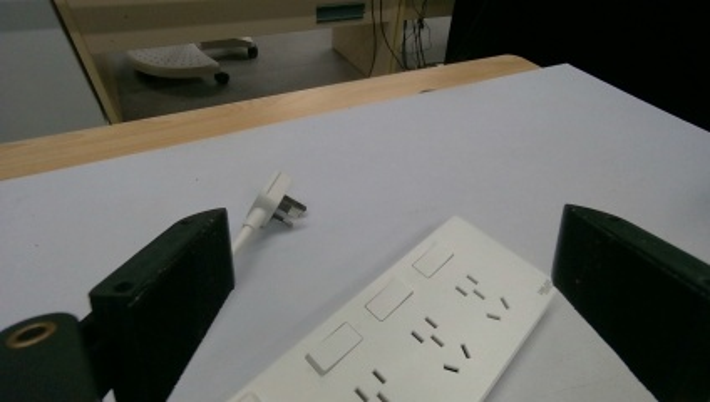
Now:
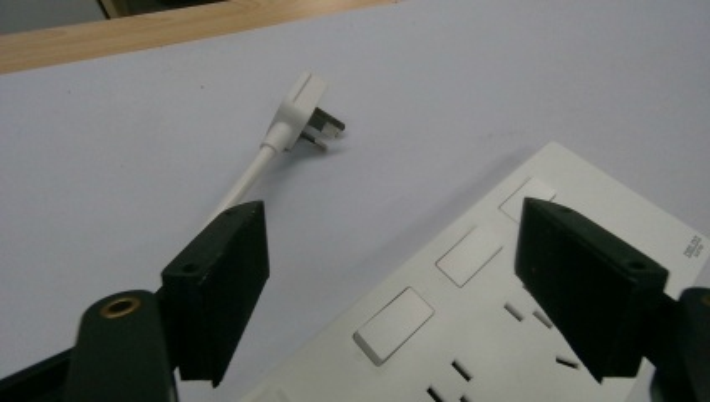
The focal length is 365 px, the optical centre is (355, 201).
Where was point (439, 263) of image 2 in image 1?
[368, 306]
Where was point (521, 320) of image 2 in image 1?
[422, 342]
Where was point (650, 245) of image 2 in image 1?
[516, 287]
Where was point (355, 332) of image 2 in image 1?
[307, 354]
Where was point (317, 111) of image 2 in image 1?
[285, 198]
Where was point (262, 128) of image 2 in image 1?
[243, 210]
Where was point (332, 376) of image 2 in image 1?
[290, 383]
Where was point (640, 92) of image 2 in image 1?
[530, 175]
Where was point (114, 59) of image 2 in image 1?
[127, 158]
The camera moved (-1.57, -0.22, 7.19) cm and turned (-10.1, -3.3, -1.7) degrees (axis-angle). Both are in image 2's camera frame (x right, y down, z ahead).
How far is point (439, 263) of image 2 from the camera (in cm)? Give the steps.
Same point in image 1: (368, 306)
Lens distortion: small
With the camera's turn undone = (368, 306) rotated by (10.1, 3.3, 1.7) degrees = (386, 240)
Disparity in x = 386 - 439 = -53 px
Pixels from centre = 386 - 355 = 31 px
Depth = (focal length * move right - pixels from centre * move ahead) / disparity = (365 * (-1.57) - 31 * 7.19) / (-53) = (-573.05 - 222.89) / (-53) = -795.94 / (-53) = 15.0 cm
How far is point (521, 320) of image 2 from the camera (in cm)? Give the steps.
Same point in image 1: (422, 342)
Lens distortion: small
With the camera's turn undone = (422, 342) rotated by (10.1, 3.3, 1.7) degrees = (437, 275)
Disparity in x = 437 - 521 = -84 px
Pixels from centre = 437 - 355 = 82 px
Depth = (focal length * move right - pixels from centre * move ahead) / disparity = (365 * (-1.57) - 82 * 7.19) / (-84) = (-573.05 - 589.58) / (-84) = -1162.63 / (-84) = 13.8 cm
